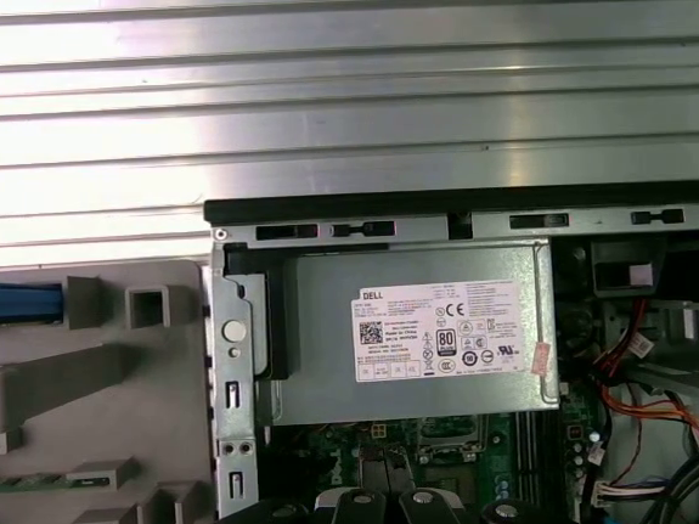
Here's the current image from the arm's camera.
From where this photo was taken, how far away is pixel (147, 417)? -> Approx. 14.3 inches.
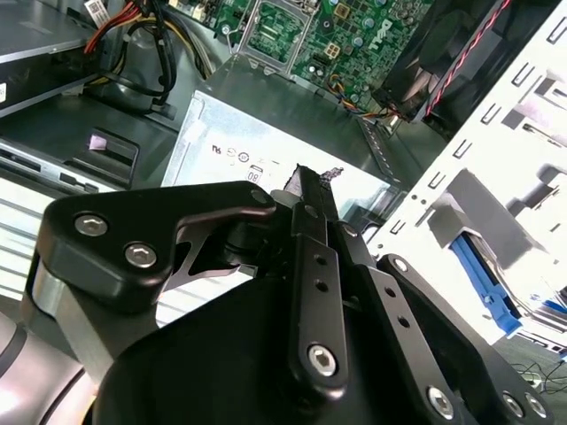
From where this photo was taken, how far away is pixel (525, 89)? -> Approx. 6.9 inches.
